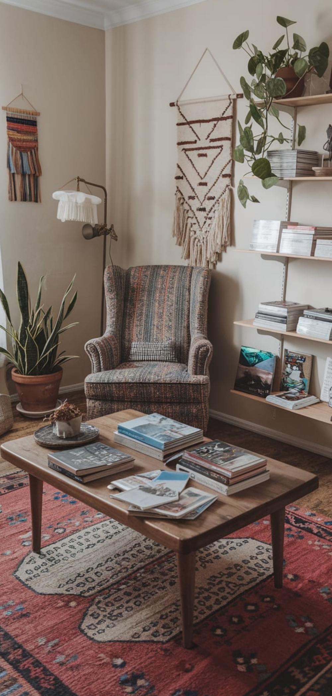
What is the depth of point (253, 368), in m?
3.643
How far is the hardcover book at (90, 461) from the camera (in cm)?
208.8
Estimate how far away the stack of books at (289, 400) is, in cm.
330.3
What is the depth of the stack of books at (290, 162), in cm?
310.2
